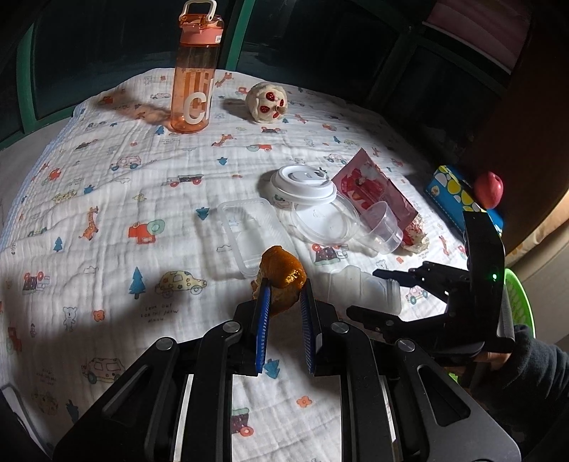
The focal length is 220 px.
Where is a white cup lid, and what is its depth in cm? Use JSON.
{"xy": [305, 185], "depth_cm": 27.2}
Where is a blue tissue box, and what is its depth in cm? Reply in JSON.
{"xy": [447, 188], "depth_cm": 39.7}
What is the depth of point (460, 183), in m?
0.378
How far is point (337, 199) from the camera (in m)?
0.330
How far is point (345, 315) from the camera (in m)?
0.199
